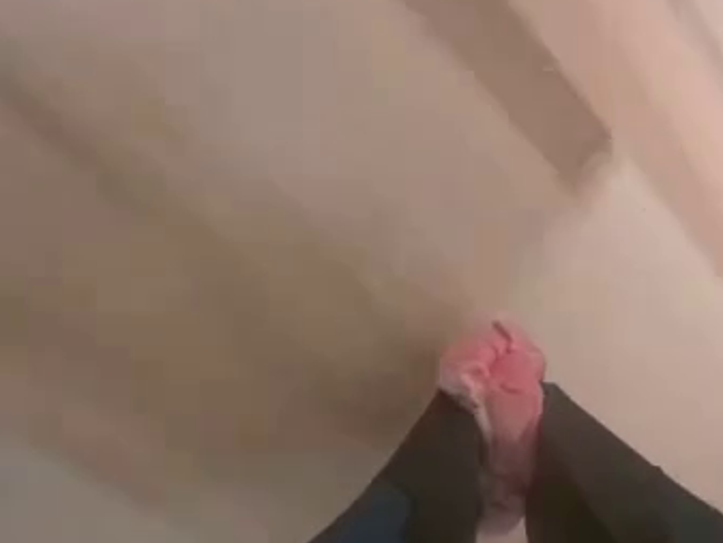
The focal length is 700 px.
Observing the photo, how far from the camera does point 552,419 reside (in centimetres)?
8.9

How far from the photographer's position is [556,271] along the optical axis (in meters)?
0.12

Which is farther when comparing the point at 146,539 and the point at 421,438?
the point at 146,539

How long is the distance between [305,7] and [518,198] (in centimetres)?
4.6

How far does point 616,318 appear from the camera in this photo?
0.429ft

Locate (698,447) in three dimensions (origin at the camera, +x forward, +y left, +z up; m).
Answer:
(0.147, -0.076, -0.040)

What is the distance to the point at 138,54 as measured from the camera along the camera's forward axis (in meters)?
0.09

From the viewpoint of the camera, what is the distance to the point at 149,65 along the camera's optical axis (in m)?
0.09

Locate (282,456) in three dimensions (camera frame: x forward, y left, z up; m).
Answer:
(0.109, 0.012, -0.029)

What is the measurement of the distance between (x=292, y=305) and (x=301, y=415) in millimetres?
18

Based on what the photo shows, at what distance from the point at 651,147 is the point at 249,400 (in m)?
0.09

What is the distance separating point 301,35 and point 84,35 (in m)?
0.03

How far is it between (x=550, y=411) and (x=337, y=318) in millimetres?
35

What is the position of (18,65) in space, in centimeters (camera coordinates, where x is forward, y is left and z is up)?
(8.7, 4.0, 2.4)

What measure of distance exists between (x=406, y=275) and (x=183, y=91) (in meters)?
0.04

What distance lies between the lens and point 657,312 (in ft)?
0.44

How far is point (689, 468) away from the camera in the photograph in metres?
0.15

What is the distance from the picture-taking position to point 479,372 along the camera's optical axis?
102 millimetres

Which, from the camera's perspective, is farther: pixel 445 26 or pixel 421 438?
pixel 445 26

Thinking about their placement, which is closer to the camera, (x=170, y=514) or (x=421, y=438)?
(x=421, y=438)

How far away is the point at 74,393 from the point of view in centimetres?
9.6
